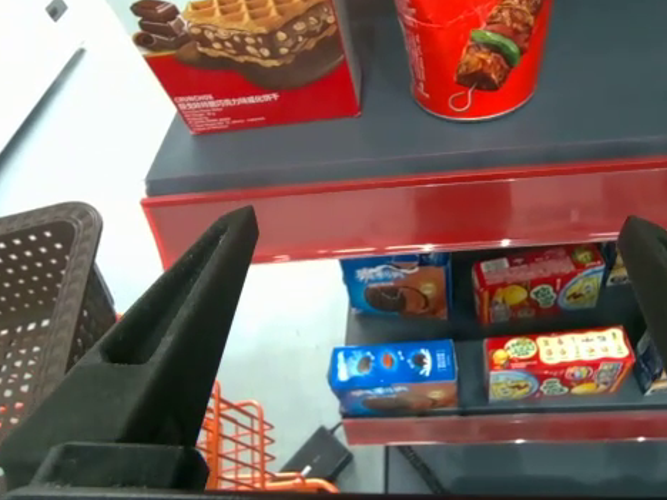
To approach the orange box located at 573,362, should a gripper at the image's centre head right or left in the picture?
Answer: right
Drag the orange box located at 573,362 horizontally toward the nearest side edge of the frame. Which of its sides is at the front, right or left?
Answer: right
